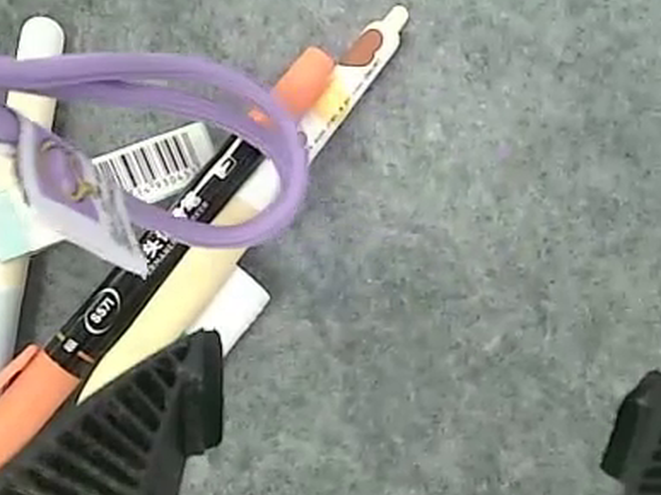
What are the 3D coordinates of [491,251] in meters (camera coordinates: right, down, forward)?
(0.046, 0.001, 0.225)

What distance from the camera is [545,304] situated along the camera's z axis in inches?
8.94

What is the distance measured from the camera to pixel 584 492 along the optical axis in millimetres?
225

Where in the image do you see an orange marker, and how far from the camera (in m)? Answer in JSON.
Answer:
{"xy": [14, 419], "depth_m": 0.176}

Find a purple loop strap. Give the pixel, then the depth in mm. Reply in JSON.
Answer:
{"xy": [159, 128], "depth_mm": 210}

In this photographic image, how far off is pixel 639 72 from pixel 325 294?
0.119 metres

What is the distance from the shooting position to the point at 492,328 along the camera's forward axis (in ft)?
0.732

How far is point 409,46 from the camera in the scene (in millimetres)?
226

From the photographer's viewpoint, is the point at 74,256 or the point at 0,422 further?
the point at 74,256

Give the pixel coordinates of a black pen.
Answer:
[157,268]

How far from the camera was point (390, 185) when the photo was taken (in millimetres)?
221

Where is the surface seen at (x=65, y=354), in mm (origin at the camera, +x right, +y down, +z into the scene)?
(-62, 25, 178)

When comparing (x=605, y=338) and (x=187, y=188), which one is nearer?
(x=187, y=188)

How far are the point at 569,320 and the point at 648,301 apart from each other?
0.026m

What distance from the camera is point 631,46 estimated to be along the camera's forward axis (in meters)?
0.240

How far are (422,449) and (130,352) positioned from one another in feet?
0.290

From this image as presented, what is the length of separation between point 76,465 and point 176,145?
11.2 centimetres

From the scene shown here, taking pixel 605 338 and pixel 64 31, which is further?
pixel 605 338

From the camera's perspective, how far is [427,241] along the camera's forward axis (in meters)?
0.222

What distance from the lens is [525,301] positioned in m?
0.226
